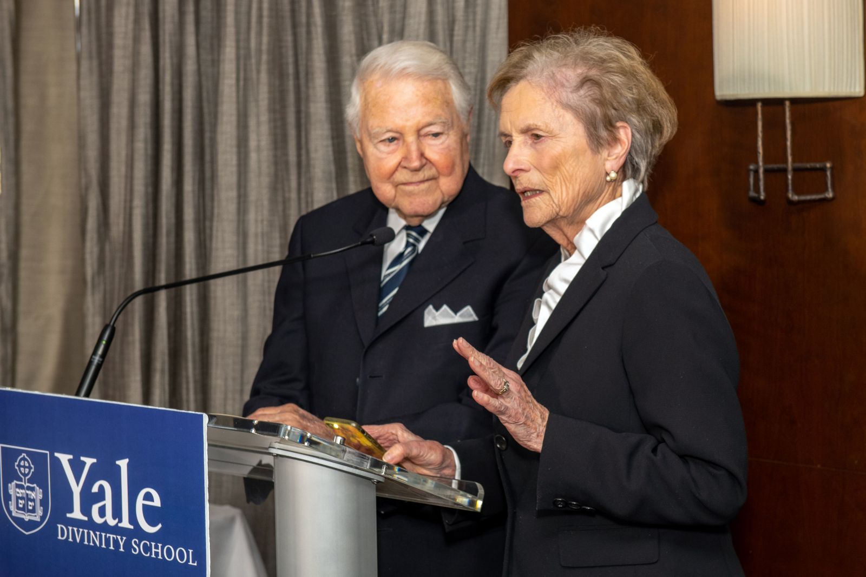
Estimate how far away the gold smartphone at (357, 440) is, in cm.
265.7
